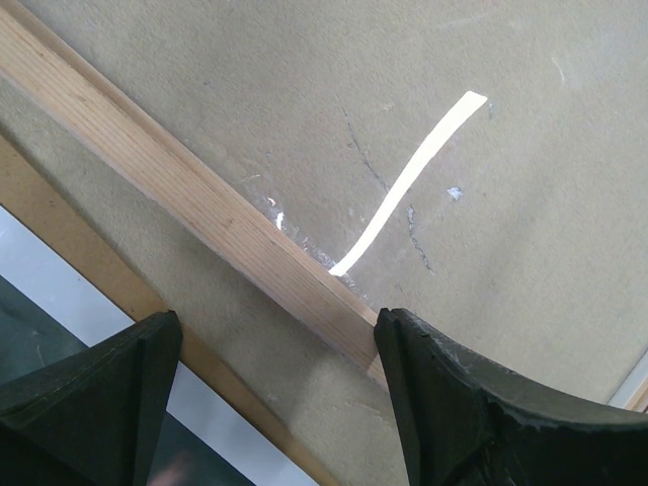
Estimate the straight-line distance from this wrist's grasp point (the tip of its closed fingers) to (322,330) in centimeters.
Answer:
1.4

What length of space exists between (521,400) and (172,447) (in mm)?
126

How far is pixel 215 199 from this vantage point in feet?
0.435

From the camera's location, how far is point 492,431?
7.3 centimetres

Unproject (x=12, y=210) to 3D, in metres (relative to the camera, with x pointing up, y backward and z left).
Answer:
(0.010, -0.129, 0.097)

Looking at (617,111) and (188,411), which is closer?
(188,411)

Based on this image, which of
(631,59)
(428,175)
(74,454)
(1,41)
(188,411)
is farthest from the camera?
(631,59)

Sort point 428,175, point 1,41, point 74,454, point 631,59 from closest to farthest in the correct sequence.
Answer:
point 74,454, point 1,41, point 428,175, point 631,59

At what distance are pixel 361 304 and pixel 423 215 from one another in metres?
0.043

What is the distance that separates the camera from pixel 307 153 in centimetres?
15.9

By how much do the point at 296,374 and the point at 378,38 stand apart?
0.426 ft

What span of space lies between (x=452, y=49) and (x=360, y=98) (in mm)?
43

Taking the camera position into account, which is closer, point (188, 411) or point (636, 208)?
point (188, 411)

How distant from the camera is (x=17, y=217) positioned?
0.130 meters

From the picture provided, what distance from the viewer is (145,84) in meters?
0.141

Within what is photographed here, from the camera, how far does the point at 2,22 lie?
0.112 metres

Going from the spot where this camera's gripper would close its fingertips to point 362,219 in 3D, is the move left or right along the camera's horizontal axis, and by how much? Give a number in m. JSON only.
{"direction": "right", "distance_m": 0.029}

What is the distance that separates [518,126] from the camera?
0.185 meters

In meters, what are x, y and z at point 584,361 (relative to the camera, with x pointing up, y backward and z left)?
(-0.056, -0.209, -0.123)

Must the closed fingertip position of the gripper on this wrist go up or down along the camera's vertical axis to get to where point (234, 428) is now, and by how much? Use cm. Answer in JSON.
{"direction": "down", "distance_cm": 4.2}

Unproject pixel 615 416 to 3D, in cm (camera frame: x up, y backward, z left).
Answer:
(-2.5, -6.3, -4.1)

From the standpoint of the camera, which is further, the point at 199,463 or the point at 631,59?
the point at 631,59

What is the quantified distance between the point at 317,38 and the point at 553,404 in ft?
0.446

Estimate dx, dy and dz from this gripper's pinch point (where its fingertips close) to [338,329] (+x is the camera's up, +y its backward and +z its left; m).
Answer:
(-0.003, -0.002, -0.020)

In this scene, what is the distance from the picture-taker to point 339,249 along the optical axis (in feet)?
0.547

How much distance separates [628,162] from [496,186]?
0.071 metres

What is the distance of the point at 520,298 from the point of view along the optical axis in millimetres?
194
